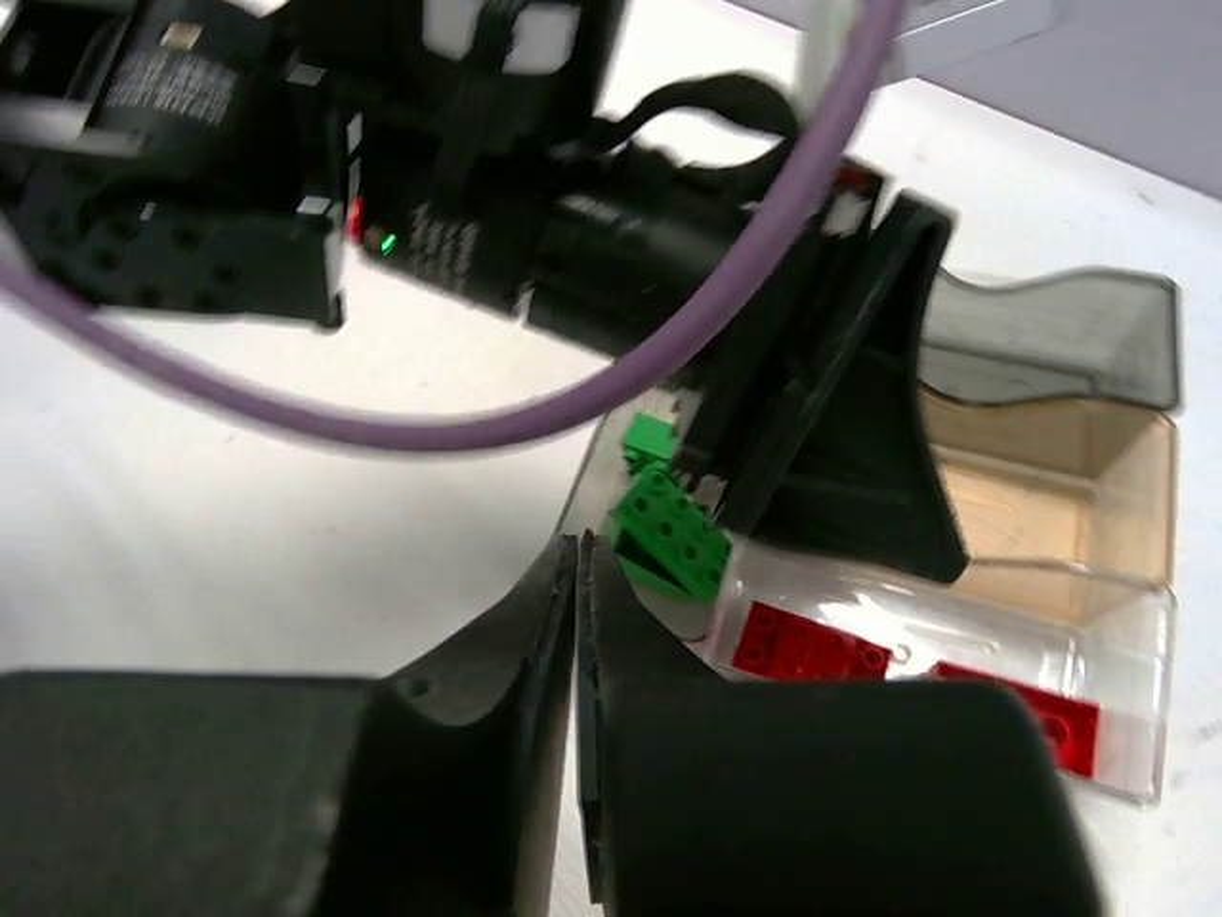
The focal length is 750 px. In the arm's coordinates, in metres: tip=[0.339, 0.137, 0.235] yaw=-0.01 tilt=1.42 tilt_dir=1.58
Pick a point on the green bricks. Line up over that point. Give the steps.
Green bricks: at (669, 530)
Where the gripper would land: (653, 750)
Error right in the picture ≈ 0.012 m
Error up in the picture ≈ 0.091 m
Picture right, in the arm's axes = (cos(yaw), sin(yaw)) = (cos(-0.01), sin(-0.01)) = (1.000, -0.010)
Picture up, in the arm's axes = (-sin(yaw), cos(yaw)) = (0.010, 1.000)
Move = error right · picture right + error up · picture up = 0.012 · (1.000, -0.010) + 0.091 · (0.010, 1.000) = (0.013, 0.091) m
Target = tip + move = (0.339, 0.137) + (0.013, 0.091) = (0.352, 0.228) m
Distance to move = √(0.013² + 0.091²) = 0.092 m
Already lined up (within 0.02 m)? 0.092 ≥ 0.02, so no
